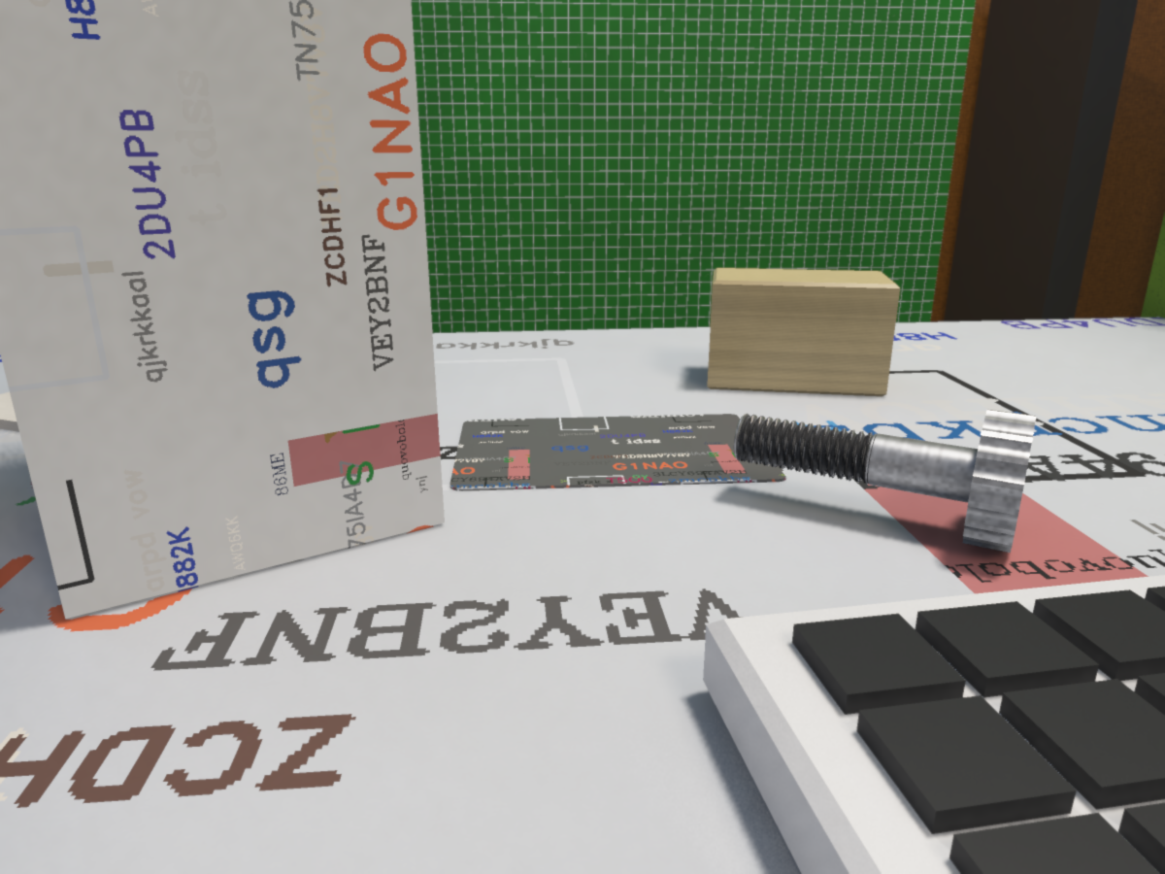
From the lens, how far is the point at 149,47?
130 millimetres

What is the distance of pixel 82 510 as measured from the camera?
0.470 feet

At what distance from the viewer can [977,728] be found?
0.310ft

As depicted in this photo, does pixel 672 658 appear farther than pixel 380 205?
No

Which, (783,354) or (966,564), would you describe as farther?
(783,354)

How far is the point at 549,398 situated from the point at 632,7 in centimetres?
40.9

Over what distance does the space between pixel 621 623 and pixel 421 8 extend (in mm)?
535

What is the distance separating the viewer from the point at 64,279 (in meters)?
0.132

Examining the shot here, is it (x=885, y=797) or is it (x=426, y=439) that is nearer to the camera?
(x=885, y=797)

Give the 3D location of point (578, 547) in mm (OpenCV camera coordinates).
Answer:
(-1, 23, 174)

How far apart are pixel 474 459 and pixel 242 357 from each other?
0.080m

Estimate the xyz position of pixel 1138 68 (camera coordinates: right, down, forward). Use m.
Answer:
(1.656, -1.097, 2.438)

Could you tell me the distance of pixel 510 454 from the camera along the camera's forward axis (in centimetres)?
22.4

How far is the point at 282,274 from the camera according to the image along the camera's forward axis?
15.0 cm

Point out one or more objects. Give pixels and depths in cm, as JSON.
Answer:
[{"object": "block", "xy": [802, 331], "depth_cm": 27.4}, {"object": "card", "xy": [602, 453], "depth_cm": 22.6}]

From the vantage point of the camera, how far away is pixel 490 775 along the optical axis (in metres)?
0.111

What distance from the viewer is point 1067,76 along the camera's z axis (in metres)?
2.023

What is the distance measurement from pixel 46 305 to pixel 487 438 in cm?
12.2
